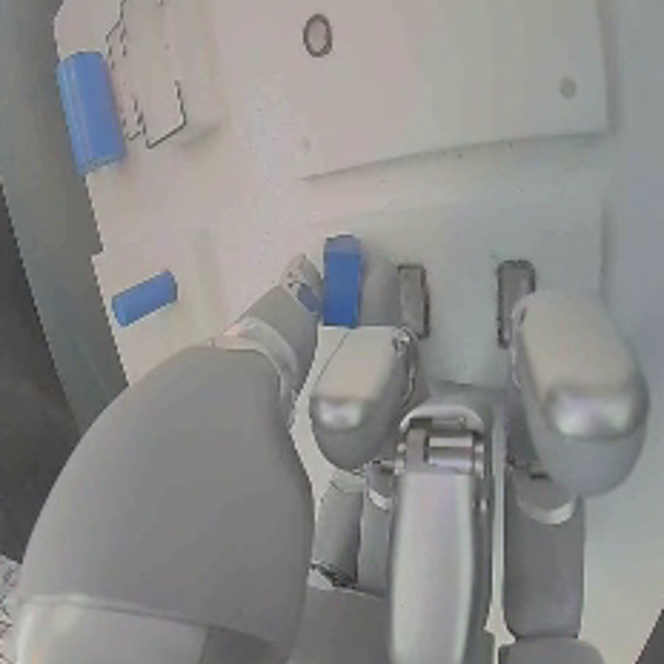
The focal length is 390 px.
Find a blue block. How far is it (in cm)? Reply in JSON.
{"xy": [84, 84], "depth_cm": 20.1}
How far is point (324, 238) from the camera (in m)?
0.153
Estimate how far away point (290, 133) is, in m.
0.143
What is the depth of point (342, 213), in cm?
14.5
